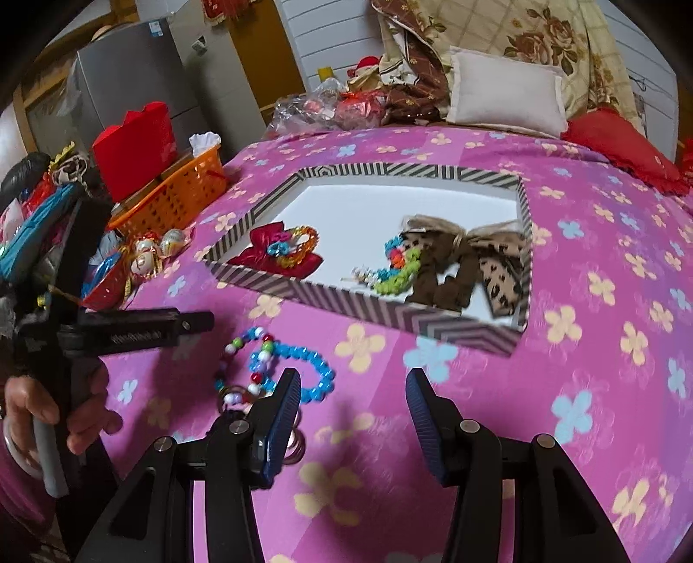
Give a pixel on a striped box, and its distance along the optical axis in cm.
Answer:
(364, 310), 20.0 cm

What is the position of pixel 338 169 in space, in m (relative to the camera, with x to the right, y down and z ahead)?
(-0.015, -0.209, 0.365)

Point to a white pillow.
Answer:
(507, 95)

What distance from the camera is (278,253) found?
0.884ft

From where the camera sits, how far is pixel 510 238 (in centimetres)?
16.6

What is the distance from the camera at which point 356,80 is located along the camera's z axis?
0.758 m

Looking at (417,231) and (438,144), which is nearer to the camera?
(417,231)

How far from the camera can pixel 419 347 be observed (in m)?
0.189

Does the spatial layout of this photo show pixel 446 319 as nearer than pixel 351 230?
Yes

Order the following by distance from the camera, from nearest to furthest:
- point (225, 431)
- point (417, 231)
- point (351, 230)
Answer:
point (225, 431)
point (417, 231)
point (351, 230)

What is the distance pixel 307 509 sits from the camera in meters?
0.132

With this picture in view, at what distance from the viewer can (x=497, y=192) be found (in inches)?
10.79

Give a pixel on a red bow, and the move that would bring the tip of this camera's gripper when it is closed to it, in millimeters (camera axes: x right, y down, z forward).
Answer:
(260, 251), offset (-100, -99, 154)

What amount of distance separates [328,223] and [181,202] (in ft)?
1.288

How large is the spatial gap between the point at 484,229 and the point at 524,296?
2.62 inches

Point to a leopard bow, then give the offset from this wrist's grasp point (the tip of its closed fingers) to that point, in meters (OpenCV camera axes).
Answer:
(472, 264), offset (0.096, -0.070, 0.062)

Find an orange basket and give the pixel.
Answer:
(173, 195)

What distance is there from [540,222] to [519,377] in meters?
0.203

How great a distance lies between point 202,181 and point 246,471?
2.045ft

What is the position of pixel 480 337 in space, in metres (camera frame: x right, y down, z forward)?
(0.086, 0.019, 0.160)

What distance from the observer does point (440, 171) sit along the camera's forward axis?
0.972 feet

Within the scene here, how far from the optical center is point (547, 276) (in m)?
0.196

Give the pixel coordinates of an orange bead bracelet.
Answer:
(299, 247)
